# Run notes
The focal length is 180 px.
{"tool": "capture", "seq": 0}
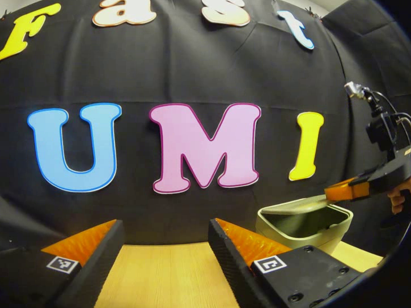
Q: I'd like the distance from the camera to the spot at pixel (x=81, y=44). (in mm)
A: 394 millimeters
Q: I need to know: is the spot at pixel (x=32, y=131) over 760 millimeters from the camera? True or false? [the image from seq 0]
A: false
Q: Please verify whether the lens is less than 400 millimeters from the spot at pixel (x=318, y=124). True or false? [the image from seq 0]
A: false
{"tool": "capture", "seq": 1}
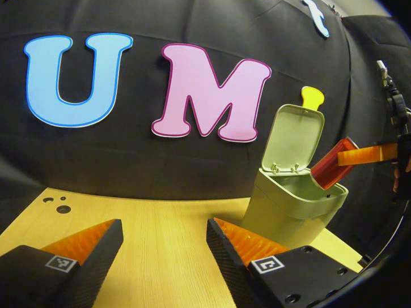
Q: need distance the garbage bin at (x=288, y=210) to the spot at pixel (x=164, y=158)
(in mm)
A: 390 millimeters
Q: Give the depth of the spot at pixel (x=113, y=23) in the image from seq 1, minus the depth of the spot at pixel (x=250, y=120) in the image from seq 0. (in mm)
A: -255 millimeters
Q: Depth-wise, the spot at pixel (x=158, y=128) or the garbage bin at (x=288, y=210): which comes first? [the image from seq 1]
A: the garbage bin at (x=288, y=210)
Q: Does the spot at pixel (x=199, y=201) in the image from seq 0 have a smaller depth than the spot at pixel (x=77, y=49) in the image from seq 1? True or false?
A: false
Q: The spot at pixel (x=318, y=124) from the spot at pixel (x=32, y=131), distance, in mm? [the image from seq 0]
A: 1064 millimeters
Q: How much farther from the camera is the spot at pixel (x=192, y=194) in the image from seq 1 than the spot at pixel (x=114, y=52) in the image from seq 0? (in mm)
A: 222 millimeters
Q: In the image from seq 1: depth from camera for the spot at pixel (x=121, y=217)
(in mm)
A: 513 millimeters
